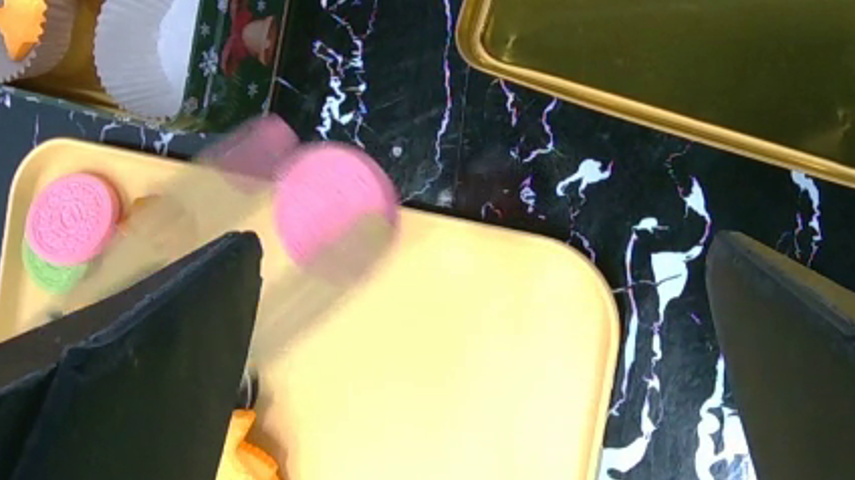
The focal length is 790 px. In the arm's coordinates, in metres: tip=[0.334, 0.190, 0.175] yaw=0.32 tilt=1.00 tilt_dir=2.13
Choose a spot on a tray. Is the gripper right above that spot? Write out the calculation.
Tray: at (434, 414)
Spot straight below the gripper: (634, 232)
Error right in the picture: about -0.083 m
Error up in the picture: about -0.074 m
Picture right, in the arm's axes = (cos(yaw), sin(yaw)) = (cos(0.32), sin(0.32)) = (0.949, 0.315)
Picture up, in the arm's axes = (-sin(yaw), cos(yaw)) = (-0.315, 0.949)
Move = error right * picture right + error up * picture up = -0.083 * (0.949, 0.315) + (-0.074) * (-0.315, 0.949) = (-0.055, -0.096) m
New position = tip + move = (0.334, 0.190) + (-0.055, -0.096) = (0.279, 0.094) m
Distance to move = sqrt((-0.055)^2 + (-0.096)^2) = 0.111 m
Lined up (within 0.02 m)? 0.111 >= 0.02, so no
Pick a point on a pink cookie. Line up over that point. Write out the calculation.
Pink cookie: at (71, 220)
Spot straight below the gripper: (634, 232)
Error right in the picture: about -0.261 m
Error up in the picture: about 0.006 m
Picture right, in the arm's axes = (cos(yaw), sin(yaw)) = (cos(0.32), sin(0.32)) = (0.949, 0.315)
Picture up, in the arm's axes = (-sin(yaw), cos(yaw)) = (-0.315, 0.949)
Move = error right * picture right + error up * picture up = -0.261 * (0.949, 0.315) + 0.006 * (-0.315, 0.949) = (-0.250, -0.077) m
New position = tip + move = (0.334, 0.190) + (-0.250, -0.077) = (0.084, 0.113) m
Distance to move = sqrt((-0.250)^2 + (-0.077)^2) = 0.262 m
Lined up before the move (within 0.02 m)? 0.262 >= 0.02, so no
